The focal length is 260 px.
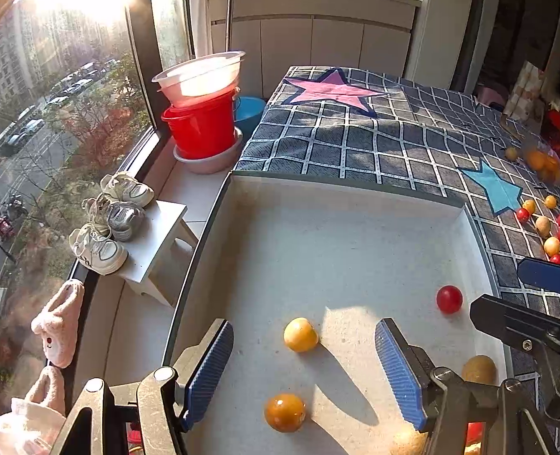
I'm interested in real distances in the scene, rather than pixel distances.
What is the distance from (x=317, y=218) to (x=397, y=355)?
0.476 ft

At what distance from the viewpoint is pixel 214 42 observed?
3.963 ft

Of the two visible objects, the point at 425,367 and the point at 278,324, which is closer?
the point at 425,367

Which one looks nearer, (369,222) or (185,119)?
(369,222)

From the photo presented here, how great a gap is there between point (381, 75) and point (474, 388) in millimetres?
613

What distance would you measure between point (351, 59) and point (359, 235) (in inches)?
59.31

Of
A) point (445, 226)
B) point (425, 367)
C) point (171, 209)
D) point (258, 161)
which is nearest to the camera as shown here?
point (425, 367)

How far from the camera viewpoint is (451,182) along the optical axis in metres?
0.257

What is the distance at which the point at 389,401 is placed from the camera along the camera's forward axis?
0.390 ft

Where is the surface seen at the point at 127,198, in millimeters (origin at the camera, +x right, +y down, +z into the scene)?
(-483, -101, 709)

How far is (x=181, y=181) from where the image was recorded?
1.128m

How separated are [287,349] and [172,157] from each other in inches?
48.72

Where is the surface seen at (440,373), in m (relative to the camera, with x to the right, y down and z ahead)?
(0.052, 0.047, 0.062)

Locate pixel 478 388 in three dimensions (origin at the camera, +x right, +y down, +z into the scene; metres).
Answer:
(0.066, 0.052, 0.054)

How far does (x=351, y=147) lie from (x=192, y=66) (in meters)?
1.028

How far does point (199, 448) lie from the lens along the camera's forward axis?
103 millimetres

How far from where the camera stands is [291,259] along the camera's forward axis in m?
0.189

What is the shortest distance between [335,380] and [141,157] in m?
1.150

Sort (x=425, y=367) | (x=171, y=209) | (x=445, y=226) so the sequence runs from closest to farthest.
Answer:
(x=425, y=367)
(x=445, y=226)
(x=171, y=209)

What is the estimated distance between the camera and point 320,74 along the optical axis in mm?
470

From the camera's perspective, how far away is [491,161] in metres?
0.299

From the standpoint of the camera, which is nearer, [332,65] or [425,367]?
[425,367]

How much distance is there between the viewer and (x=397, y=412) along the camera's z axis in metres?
0.113
